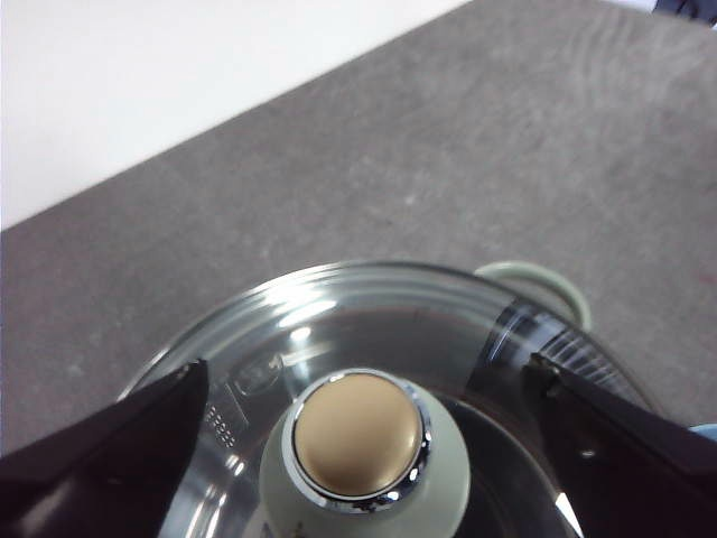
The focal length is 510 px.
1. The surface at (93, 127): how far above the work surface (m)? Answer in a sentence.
Its height is 0.061 m.
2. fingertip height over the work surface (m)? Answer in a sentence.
I'd estimate 0.228 m.
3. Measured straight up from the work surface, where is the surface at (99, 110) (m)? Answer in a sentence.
Its height is 0.075 m.
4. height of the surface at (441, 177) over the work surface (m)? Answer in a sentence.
It's 0.000 m up.
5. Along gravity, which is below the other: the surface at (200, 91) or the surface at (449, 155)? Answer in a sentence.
The surface at (449, 155) is lower.
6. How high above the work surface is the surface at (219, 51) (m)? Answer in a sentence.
It's 0.082 m up.
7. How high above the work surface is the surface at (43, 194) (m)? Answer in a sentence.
Its height is 0.017 m.
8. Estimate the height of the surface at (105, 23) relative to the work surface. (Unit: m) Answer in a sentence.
Its height is 0.152 m.
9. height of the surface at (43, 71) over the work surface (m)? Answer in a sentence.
It's 0.133 m up.
